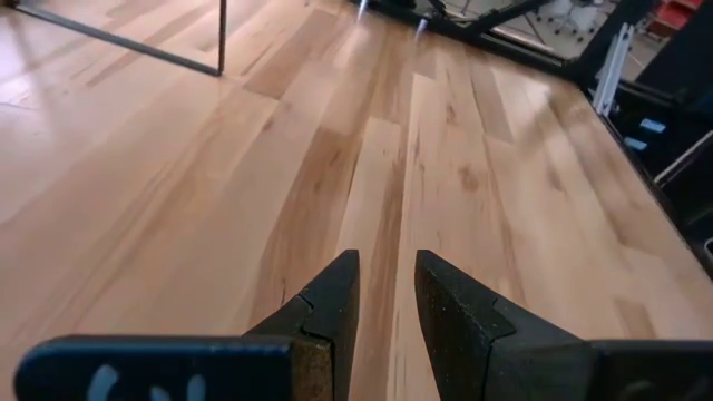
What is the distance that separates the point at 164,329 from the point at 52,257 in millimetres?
73

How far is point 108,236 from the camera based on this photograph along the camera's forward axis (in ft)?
0.67

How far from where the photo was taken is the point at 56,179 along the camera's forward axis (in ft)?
0.72

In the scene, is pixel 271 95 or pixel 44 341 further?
pixel 271 95

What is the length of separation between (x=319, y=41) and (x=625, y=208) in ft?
1.37

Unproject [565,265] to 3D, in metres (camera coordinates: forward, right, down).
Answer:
(0.300, 0.173, 0.052)

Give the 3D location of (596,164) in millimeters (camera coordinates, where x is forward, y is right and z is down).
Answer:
(451, 300, -50)

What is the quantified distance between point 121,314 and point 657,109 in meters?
0.90

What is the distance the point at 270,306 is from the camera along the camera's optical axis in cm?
20.4

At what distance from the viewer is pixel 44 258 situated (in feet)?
0.61

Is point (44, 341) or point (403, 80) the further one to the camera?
point (403, 80)

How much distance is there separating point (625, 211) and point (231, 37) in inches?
18.99

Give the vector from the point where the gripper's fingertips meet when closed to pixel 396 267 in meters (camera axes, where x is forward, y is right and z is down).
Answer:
(0.139, 0.016, 0.025)

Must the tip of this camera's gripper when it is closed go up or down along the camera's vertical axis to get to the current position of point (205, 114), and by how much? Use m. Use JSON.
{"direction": "up", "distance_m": 0.095}

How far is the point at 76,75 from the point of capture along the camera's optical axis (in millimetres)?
292

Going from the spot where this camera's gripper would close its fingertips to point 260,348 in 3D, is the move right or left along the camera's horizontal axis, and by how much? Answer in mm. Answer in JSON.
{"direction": "left", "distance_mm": 20}

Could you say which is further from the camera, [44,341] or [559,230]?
[559,230]

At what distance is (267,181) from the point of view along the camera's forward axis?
271 millimetres

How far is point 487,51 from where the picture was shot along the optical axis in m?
0.65

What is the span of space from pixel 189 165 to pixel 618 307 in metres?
0.35

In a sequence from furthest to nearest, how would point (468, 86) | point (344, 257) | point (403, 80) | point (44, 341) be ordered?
point (468, 86) → point (403, 80) → point (44, 341) → point (344, 257)

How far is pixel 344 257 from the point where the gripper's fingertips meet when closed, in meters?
0.02

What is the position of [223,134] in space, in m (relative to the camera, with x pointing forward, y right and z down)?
(0.293, -0.110, -0.057)

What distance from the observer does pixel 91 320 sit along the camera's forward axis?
0.17 meters

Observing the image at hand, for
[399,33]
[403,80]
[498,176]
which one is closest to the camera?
[498,176]

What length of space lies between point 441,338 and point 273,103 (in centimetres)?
30.7

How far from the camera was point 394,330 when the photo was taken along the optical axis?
8.50 inches
